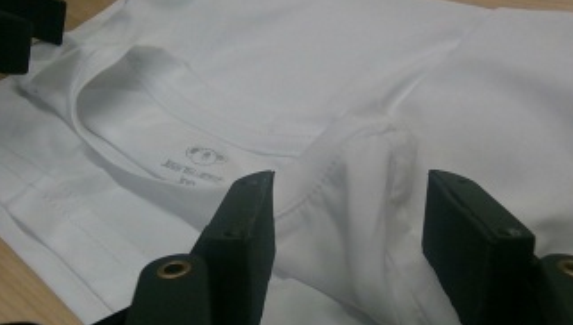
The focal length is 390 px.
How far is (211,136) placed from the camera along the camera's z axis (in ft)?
0.578

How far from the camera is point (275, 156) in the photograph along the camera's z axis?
162 mm

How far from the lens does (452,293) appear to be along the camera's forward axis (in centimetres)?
8.1

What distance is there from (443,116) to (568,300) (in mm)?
98

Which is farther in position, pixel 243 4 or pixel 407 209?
pixel 243 4

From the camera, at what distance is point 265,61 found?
20.1 centimetres

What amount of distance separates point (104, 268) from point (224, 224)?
9.1cm

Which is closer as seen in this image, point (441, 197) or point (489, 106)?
point (441, 197)

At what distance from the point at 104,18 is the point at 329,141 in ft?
0.660

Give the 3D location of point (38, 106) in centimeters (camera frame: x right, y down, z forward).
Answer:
(-13.0, -2.9, 21.6)

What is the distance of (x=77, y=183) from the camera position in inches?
6.94

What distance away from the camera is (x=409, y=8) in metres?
0.205

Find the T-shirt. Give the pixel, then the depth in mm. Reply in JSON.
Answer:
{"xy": [361, 197], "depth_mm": 105}

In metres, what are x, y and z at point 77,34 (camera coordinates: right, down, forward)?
(-0.129, -0.079, 0.254)

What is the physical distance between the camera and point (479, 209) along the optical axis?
0.076 meters

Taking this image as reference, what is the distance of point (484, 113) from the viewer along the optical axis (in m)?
0.137

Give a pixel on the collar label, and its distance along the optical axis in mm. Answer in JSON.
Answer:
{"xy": [195, 166], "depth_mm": 167}

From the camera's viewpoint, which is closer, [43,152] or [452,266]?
[452,266]

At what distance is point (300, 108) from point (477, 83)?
0.246ft
